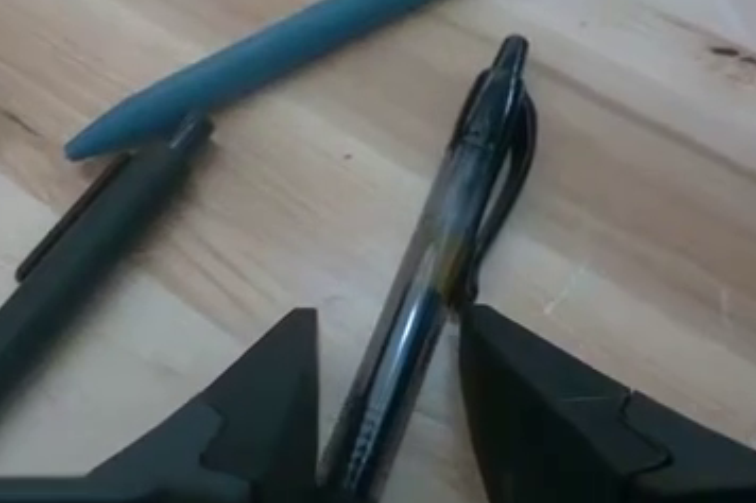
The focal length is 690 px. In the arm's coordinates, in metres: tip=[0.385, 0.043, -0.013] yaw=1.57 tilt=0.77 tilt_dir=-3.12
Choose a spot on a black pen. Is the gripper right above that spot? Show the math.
Black pen: at (75, 259)
Spot straight below the gripper: (392, 328)
Error right in the picture ≈ -0.052 m
Error up in the picture ≈ 0.011 m
Picture right, in the arm's axes = (cos(yaw), sin(yaw)) = (cos(1.57), sin(1.57)) = (0.001, 1.000)
Picture up, in the arm's axes = (-sin(yaw), cos(yaw)) = (-1.000, 0.001)
Move = error right · picture right + error up · picture up = -0.052 · (0.001, 1.000) + 0.011 · (-1.000, 0.001) = (-0.011, -0.052) m
New position = tip + move = (0.385, 0.043) + (-0.011, -0.052) = (0.374, -0.009) m
Distance to move = √((-0.011)² + (-0.052)²) = 0.053 m
Lined up (within 0.02 m)? 0.053 ≥ 0.02, so no
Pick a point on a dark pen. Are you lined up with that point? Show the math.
Dark pen: at (489, 147)
Spot straight below the gripper: (392, 328)
Error right in the picture ≈ 0.019 m
Error up in the picture ≈ 0.033 m
Picture right, in the arm's axes = (cos(yaw), sin(yaw)) = (cos(1.57), sin(1.57)) = (0.001, 1.000)
Picture up, in the arm's axes = (-sin(yaw), cos(yaw)) = (-1.000, 0.001)
Move = error right · picture right + error up · picture up = 0.019 · (0.001, 1.000) + 0.033 · (-1.000, 0.001) = (-0.033, 0.019) m
New position = tip + move = (0.385, 0.043) + (-0.033, 0.019) = (0.352, 0.062) m
Distance to move = √((-0.033)² + 0.019²) = 0.038 m
Lined up (within 0.02 m)? 0.038 ≥ 0.02, so no
